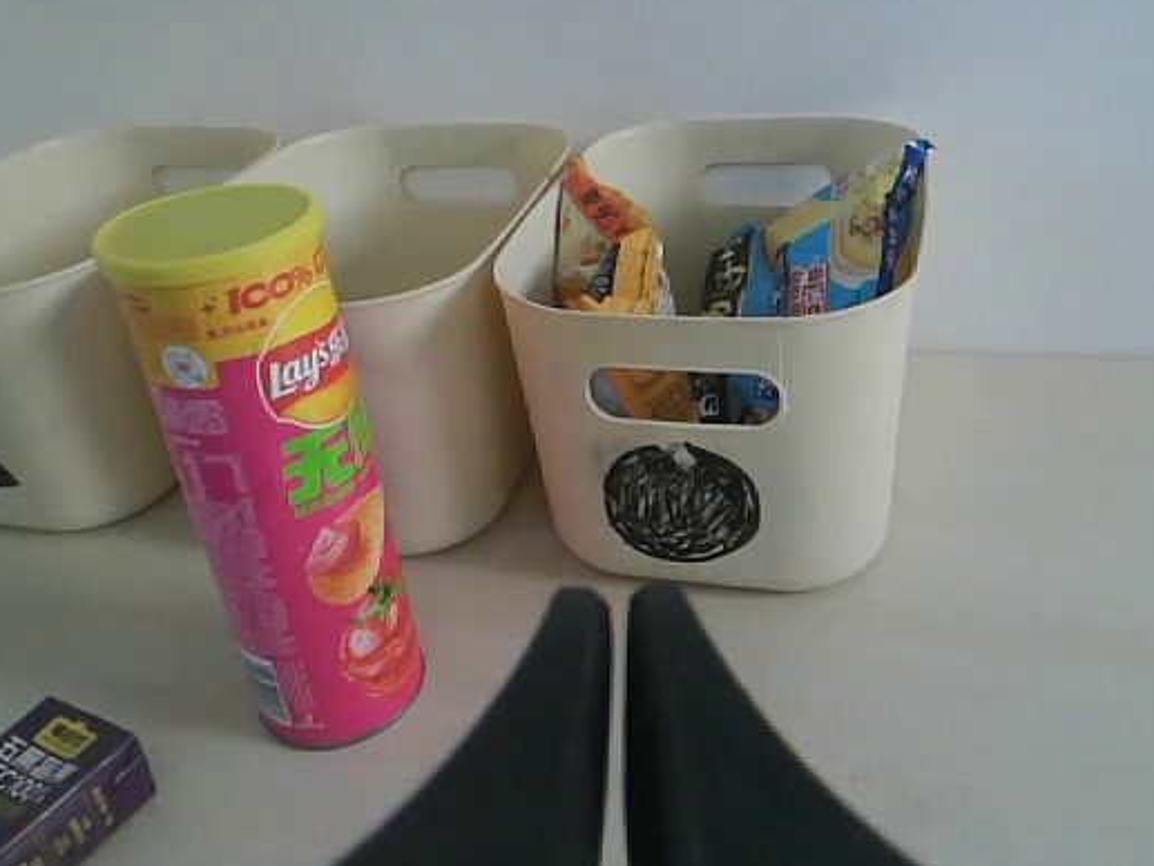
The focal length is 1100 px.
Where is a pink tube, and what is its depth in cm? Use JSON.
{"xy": [289, 483], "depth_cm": 37.5}
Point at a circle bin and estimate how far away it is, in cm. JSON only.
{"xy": [813, 460], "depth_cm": 44.0}
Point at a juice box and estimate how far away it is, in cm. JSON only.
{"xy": [21, 806], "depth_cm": 38.5}
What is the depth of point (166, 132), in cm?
71.7
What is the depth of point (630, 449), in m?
0.46
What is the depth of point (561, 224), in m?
0.54
